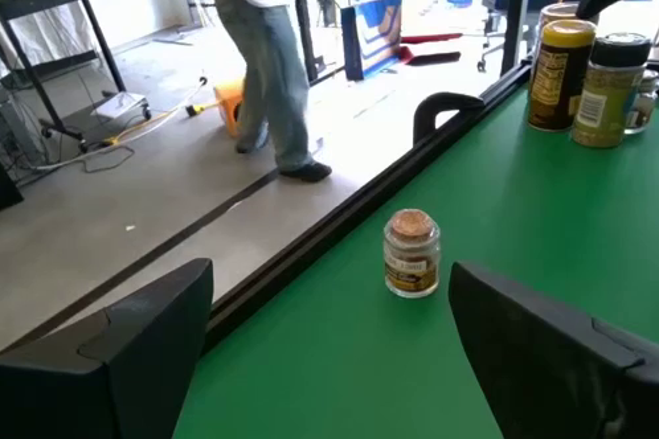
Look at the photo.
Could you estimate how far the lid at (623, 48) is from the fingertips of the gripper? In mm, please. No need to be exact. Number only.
435
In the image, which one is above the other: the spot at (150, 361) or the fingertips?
the fingertips
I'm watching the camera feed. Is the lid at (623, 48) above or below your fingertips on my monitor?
above
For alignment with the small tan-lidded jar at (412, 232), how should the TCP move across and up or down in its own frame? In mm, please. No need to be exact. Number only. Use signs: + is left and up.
-71, -64
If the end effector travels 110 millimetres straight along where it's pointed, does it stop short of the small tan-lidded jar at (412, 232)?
yep
